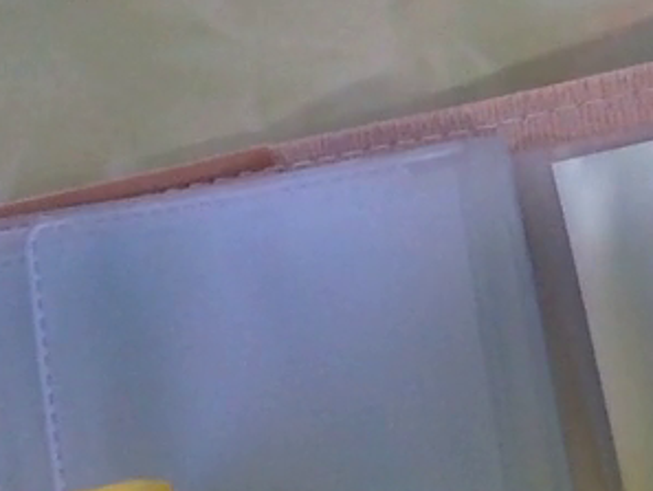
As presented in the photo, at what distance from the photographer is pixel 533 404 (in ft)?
0.296

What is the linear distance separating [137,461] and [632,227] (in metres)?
0.059

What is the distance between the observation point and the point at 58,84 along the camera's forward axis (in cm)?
10.6

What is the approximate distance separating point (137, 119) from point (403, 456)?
0.162ft

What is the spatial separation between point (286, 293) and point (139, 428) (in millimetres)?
22

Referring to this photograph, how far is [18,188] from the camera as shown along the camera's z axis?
0.351 ft

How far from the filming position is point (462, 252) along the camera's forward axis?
90mm

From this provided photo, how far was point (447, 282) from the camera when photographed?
0.090m

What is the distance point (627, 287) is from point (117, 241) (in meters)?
0.055

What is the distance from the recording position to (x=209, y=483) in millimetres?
96

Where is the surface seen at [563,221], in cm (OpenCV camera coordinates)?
(2.5, -0.3, 8.9)

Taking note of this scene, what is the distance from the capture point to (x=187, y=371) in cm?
9.5

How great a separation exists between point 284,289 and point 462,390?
0.021 m

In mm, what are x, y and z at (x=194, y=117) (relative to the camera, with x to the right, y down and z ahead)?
(-15, -15, 103)

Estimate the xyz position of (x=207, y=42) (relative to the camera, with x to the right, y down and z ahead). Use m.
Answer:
(-0.014, -0.024, 0.102)

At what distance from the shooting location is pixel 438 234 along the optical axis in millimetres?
90

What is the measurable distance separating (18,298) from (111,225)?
0.014 m

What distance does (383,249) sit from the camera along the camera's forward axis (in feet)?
0.297
